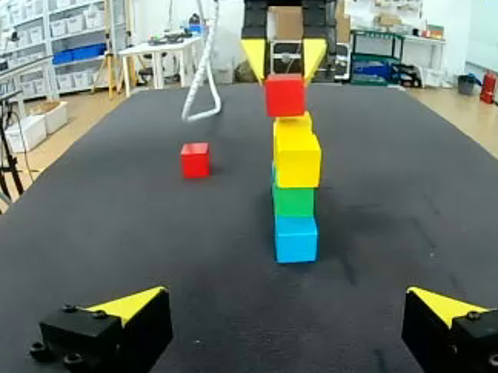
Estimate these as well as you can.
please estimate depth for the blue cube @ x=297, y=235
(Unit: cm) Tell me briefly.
Around 23.7 centimetres.

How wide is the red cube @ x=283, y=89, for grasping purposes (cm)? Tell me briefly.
3.0 centimetres, roughly.

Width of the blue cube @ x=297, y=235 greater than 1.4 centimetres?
yes

